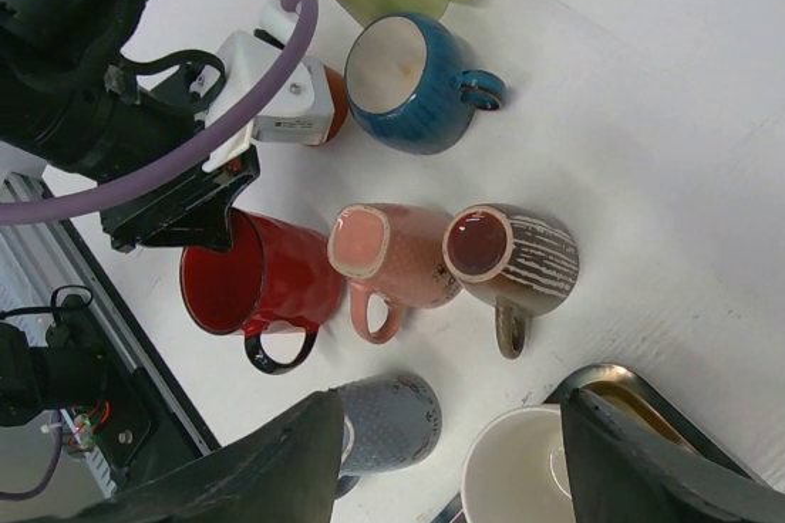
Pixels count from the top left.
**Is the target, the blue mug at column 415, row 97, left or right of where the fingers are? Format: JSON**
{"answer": "left"}

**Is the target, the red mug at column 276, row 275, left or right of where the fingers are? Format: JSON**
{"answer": "left"}

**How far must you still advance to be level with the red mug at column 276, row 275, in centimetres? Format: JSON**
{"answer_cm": 18.5}

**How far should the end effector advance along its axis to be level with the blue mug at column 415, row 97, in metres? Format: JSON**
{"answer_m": 0.254}

